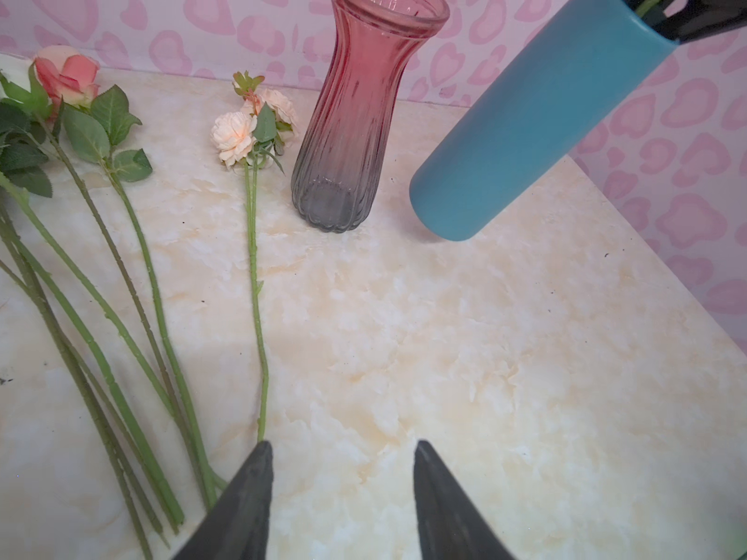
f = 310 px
Turn the picture a quarter turn counterclockwise: would the thin green stem at (192, 438) be above or below the blue vase at (594, 51)?
Below
Using the usual image convention with the origin at the top-left corner, which has a greater row index: the thin green stem at (192, 438) or the blue vase at (594, 51)?
The thin green stem
Sideways bump of the blue vase at (594, 51) with the gripper: trailing edge is right or left, camera view?
Left
